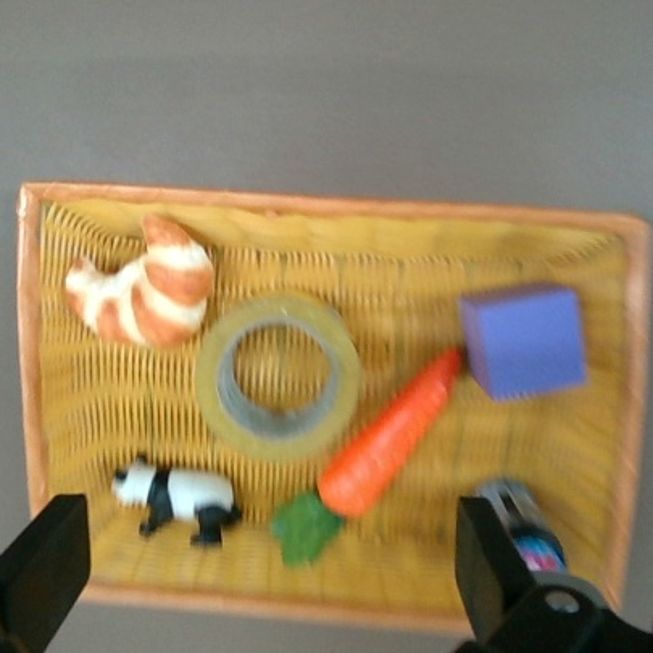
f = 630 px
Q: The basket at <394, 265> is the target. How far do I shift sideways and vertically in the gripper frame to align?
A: The sideways and vertical offset from the gripper's axis to the basket at <394, 265> is 6.9 centimeters to the right and 6.0 centimeters up.
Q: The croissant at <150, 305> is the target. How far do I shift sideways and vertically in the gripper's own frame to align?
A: The gripper should go 9.6 centimeters to the left and 3.5 centimeters up.
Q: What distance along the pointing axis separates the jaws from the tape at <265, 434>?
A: I'd say 26.0 centimeters.
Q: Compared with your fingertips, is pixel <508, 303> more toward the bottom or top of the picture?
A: Pixel <508, 303> is nearer the top of the picture than the fingertips.
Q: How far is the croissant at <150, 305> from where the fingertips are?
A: Approximately 27.2 centimeters.
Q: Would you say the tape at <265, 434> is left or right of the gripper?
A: Left, as far as I can tell.
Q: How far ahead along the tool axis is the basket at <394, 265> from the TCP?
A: I'd say 29.3 centimeters.
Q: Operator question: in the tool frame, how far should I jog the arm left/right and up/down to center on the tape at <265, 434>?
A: The alignment correction needed for the tape at <265, 434> in the tool frame is 2.2 centimeters to the left and 5.5 centimeters down.
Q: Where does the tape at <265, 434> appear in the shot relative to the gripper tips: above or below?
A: In the shot, the tape at <265, 434> is above the gripper tips.
